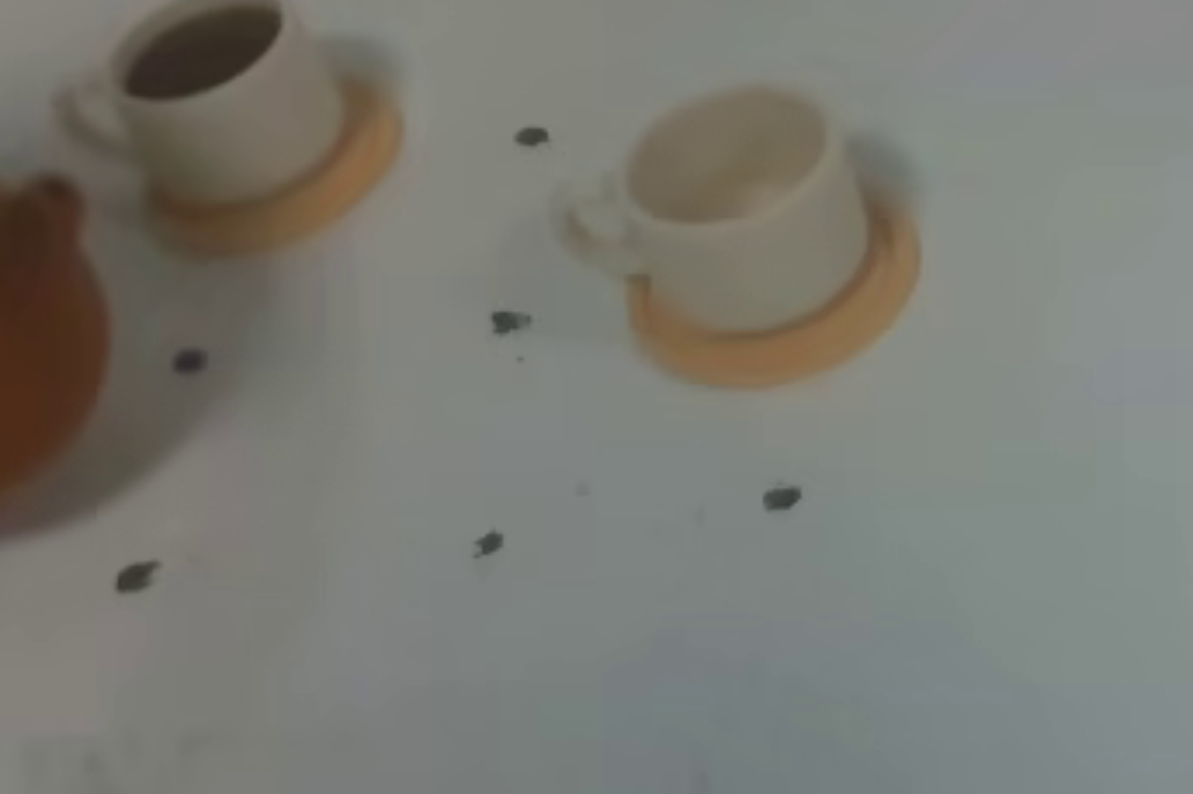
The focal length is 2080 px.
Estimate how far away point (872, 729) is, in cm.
43.1
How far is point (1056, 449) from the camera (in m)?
0.470
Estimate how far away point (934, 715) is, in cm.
43.0
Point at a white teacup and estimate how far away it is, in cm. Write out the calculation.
Position in the image: (740, 209)
Edge pixels: (659, 123), (800, 321)
Size in pixels = √((800 − 659)² + (321 − 123)²) = 243 px
True size ≈ 6.1 cm
Distance from the camera = focal length × true size / size in pixels = 2080 × 6.1 / 243 = 52.2 cm
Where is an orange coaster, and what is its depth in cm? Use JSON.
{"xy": [216, 234], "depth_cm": 57.6}
